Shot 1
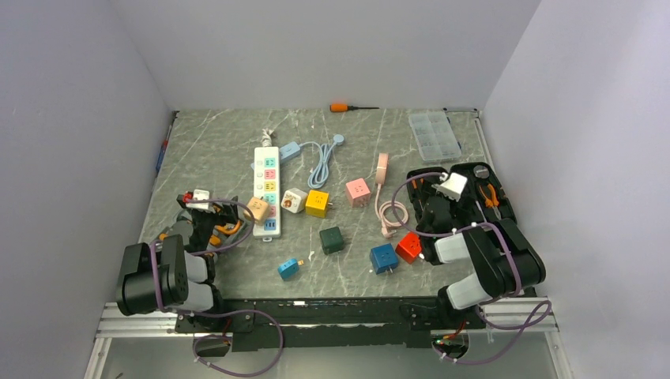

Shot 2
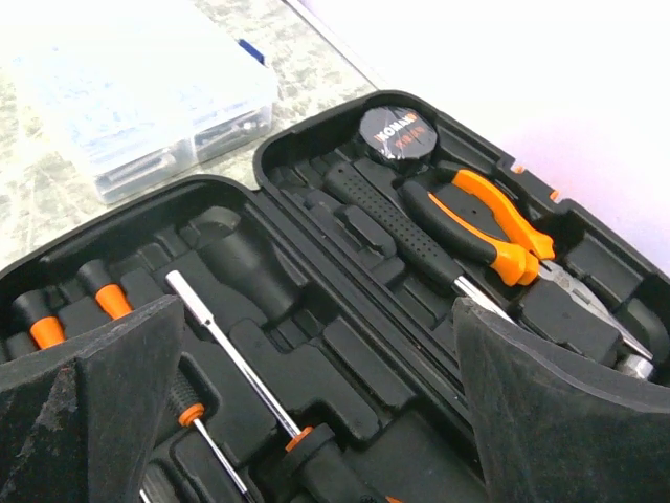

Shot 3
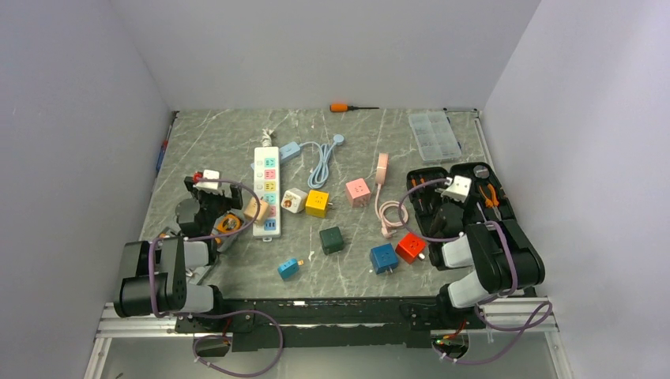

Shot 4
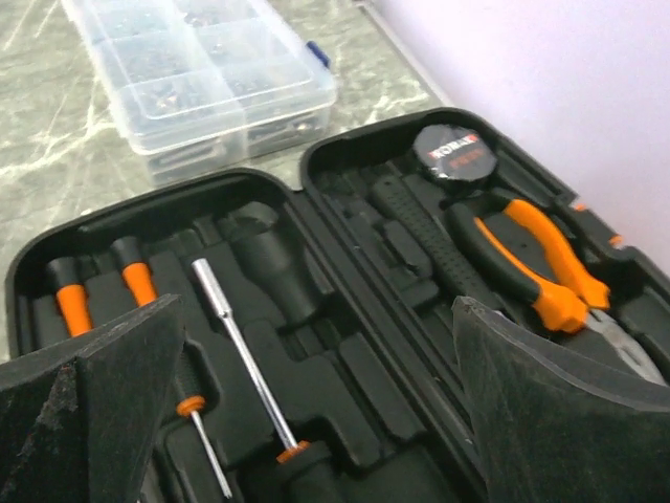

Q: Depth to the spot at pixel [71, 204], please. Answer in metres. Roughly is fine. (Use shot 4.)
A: 0.27
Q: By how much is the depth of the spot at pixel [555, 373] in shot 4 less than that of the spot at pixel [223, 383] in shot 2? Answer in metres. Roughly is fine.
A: 0.12
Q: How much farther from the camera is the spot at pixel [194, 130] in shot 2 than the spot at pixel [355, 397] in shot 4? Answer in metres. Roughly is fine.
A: 0.08
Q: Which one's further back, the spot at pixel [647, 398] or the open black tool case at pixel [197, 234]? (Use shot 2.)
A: open black tool case at pixel [197, 234]
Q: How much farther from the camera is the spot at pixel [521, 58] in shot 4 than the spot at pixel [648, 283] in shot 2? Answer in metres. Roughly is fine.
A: 0.07
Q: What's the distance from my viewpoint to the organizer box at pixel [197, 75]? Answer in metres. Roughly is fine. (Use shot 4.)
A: 0.29
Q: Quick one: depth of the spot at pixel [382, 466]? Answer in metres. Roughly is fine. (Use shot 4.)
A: 0.19
